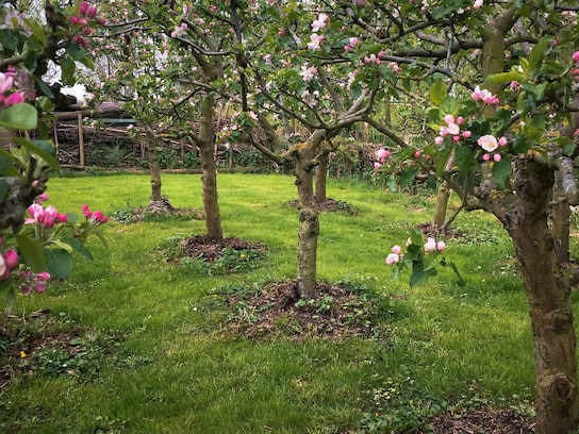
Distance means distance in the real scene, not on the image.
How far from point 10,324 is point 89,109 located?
15.8 feet

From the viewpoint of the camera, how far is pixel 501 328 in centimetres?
395

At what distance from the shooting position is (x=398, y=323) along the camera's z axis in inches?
159

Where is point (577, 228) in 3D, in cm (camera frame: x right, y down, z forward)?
(452, 18, 761)

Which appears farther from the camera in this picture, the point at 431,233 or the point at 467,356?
the point at 431,233

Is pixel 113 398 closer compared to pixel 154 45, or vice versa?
pixel 113 398

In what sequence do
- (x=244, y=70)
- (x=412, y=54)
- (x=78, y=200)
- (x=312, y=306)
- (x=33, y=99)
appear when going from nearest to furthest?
(x=33, y=99), (x=412, y=54), (x=244, y=70), (x=312, y=306), (x=78, y=200)

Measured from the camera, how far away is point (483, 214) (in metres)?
9.64

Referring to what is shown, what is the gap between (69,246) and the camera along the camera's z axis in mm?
1372

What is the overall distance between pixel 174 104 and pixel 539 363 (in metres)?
4.73

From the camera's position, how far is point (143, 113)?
610cm

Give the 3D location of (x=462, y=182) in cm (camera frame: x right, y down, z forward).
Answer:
(71, -14, 202)

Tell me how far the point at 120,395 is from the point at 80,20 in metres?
2.25

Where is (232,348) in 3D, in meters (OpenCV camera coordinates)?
(-0.42, 0.97, 3.68)

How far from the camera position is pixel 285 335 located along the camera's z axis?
3.86 metres

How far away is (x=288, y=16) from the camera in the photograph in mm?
2920

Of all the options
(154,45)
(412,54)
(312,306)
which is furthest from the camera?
(154,45)

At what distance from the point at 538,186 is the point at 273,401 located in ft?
6.31

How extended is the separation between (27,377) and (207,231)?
417 centimetres

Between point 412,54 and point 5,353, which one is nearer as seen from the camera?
point 412,54

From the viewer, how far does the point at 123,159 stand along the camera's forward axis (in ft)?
56.1

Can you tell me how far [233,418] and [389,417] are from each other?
2.84 feet

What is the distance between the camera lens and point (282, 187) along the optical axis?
43.7 ft
